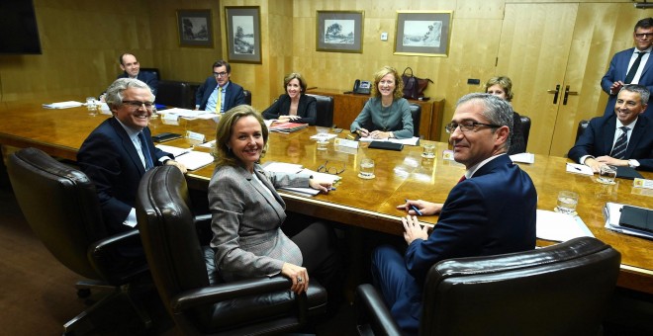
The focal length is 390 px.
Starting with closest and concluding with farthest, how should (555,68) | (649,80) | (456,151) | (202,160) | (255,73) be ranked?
(456,151) < (202,160) < (649,80) < (555,68) < (255,73)

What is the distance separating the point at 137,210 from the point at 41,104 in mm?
3957

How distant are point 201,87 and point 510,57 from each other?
12.3 ft

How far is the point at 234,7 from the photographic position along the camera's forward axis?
5527 millimetres

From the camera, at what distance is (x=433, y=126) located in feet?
16.8

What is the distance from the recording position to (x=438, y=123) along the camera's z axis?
5250mm

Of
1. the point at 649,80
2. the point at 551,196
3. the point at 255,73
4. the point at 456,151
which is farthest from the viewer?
the point at 255,73

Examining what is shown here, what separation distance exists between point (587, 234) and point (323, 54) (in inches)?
193

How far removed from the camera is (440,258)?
1236 millimetres

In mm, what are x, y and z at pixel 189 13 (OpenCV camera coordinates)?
(-2221, -2510, 6398)

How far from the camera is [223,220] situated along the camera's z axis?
1456 millimetres

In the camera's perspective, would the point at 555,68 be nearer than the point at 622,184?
No

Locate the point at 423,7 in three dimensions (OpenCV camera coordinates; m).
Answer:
(1.26, -2.08, 5.11)

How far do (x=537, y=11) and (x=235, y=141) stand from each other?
4.48m

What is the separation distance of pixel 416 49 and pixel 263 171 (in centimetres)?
409

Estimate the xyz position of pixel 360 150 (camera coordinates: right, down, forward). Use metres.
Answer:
(0.23, -0.12, 2.64)

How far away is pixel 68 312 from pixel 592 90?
5.36 metres

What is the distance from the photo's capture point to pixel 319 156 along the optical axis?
2461 mm

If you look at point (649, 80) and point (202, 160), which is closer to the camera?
point (202, 160)

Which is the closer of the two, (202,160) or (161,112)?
(202,160)

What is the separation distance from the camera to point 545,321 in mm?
878

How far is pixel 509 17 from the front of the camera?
474cm

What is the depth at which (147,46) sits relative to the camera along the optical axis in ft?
22.4
